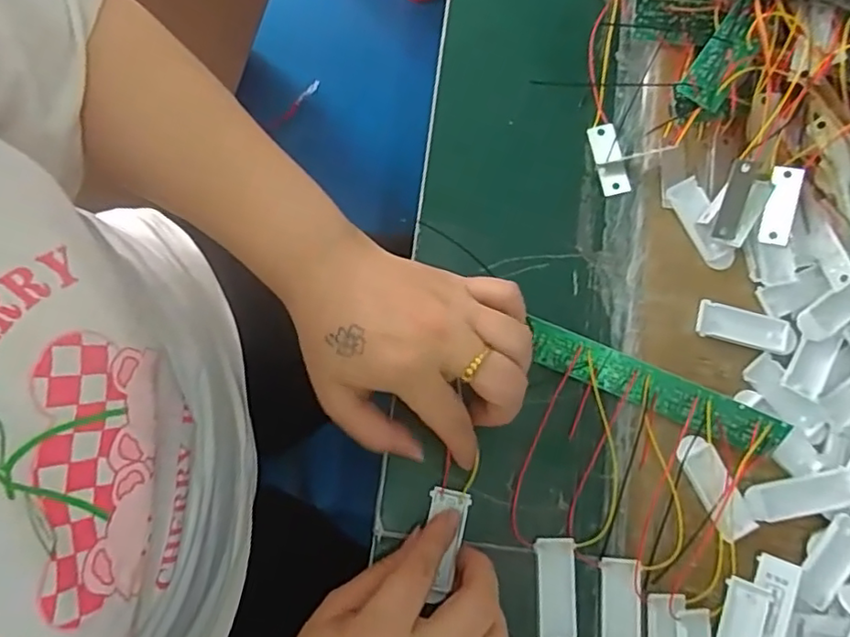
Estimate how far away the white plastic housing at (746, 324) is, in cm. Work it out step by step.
Endpoints: (697, 316), (797, 340)
Physical size ≈ 6.0 cm
Size in the image = √((797 - 697)² + (340 - 316)²) = 103 px
Focal length ≈ 610 px
Depth = focal length × physical size / size in the image = 610 × 6.0 / 103 = 35.5 cm
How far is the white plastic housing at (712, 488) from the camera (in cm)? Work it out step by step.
Endpoints: (685, 436), (743, 537)
Physical size ≈ 6.4 cm
Size in the image = √((743 - 685)² + (537 - 436)²) = 116 px
Depth = focal length × physical size / size in the image = 610 × 6.4 / 116 = 33.7 cm
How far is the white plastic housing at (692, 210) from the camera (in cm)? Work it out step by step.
Endpoints: (674, 184), (729, 267)
Physical size ≈ 6.0 cm
Size in the image = √((729 - 674)² + (267 - 184)²) = 100 px
Depth = focal length × physical size / size in the image = 610 × 6.0 / 100 = 36.6 cm
